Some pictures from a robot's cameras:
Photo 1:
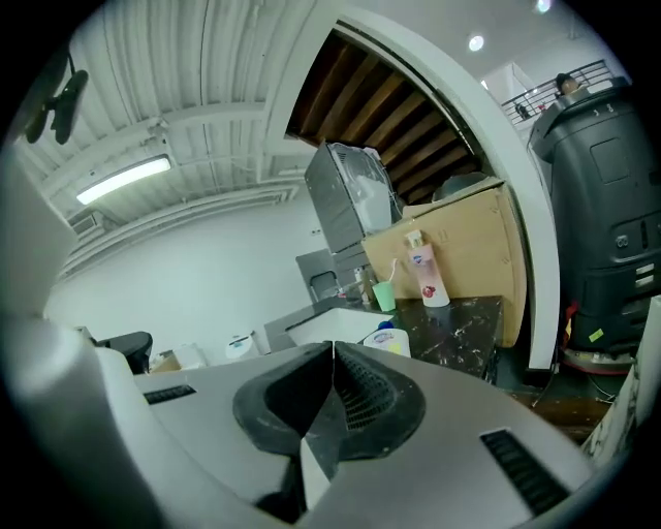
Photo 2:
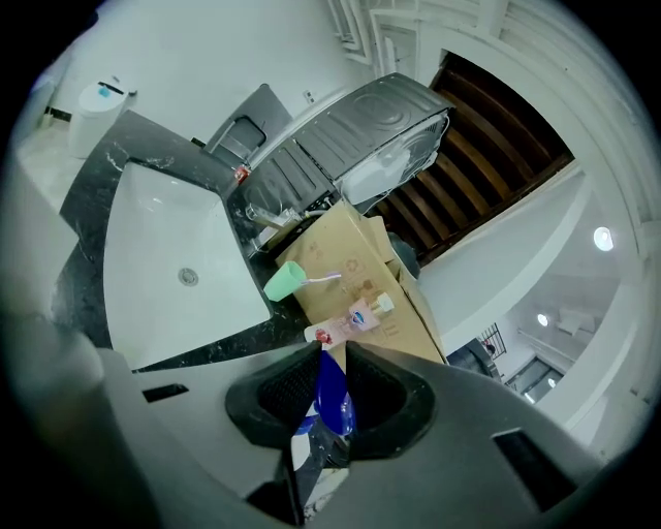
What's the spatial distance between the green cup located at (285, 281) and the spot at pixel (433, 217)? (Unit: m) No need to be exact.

2.1

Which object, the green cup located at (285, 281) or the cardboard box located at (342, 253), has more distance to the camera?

cardboard box

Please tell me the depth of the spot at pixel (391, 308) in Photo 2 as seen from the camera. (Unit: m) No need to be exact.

0.3

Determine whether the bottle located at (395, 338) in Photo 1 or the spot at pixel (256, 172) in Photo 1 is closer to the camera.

bottle located at (395, 338) in Photo 1

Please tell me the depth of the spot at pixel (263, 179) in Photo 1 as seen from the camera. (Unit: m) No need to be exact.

2.1

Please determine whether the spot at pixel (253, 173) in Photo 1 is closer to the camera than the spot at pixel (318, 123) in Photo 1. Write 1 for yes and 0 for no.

0

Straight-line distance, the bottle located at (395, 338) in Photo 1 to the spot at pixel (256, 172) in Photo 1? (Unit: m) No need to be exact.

2.5

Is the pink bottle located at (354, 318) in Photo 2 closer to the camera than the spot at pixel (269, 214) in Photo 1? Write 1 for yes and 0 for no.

1

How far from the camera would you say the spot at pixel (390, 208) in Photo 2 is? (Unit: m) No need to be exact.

2.2

